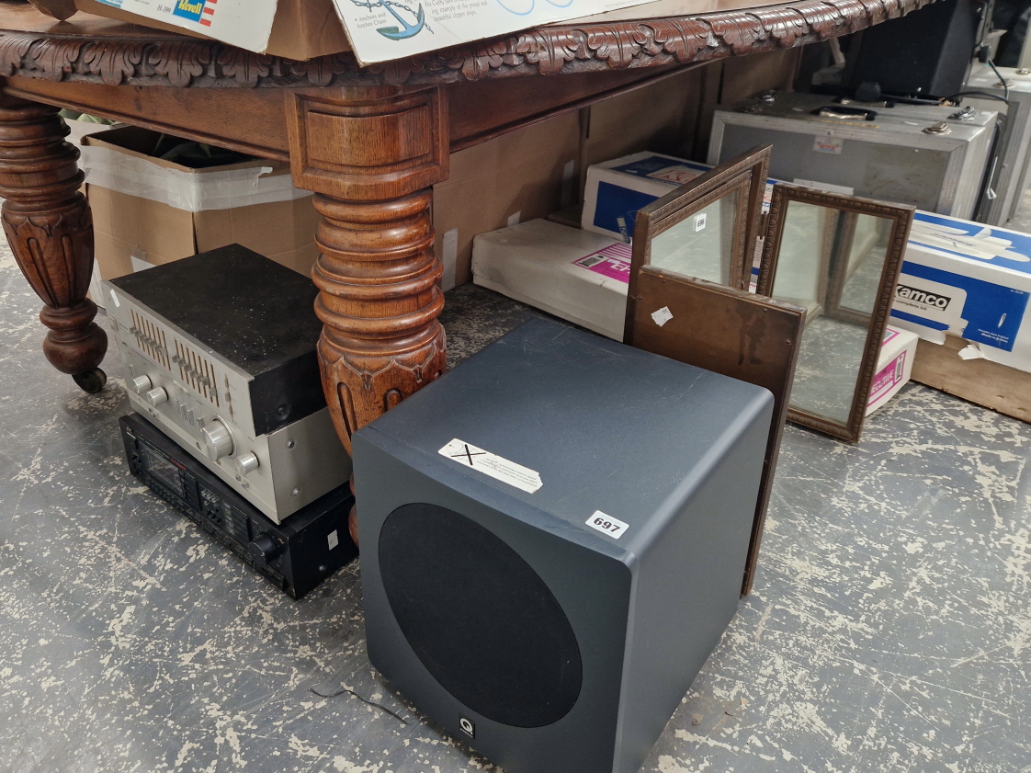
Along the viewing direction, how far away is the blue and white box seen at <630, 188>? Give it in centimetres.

155 centimetres

